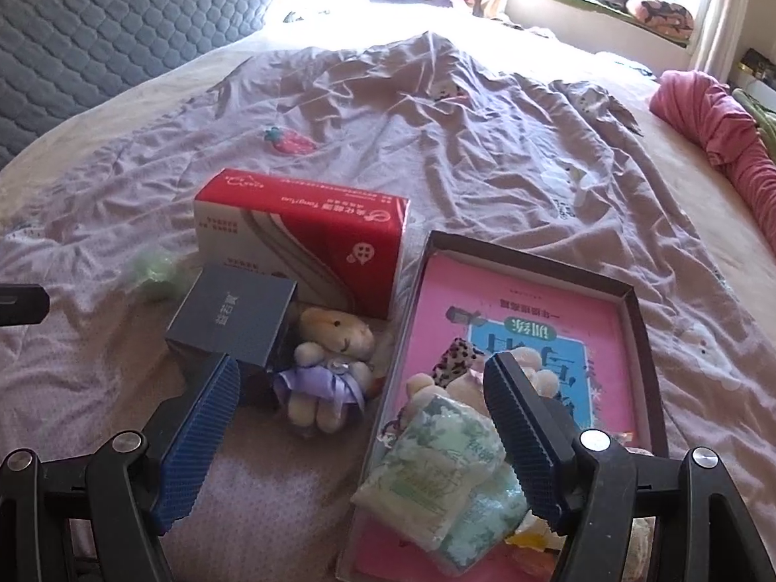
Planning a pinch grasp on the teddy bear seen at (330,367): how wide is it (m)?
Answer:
0.059 m.
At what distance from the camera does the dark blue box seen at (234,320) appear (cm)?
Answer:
25.9 cm.
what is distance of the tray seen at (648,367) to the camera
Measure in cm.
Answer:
28.6 cm.
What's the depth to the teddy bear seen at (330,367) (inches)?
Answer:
11.1 in.
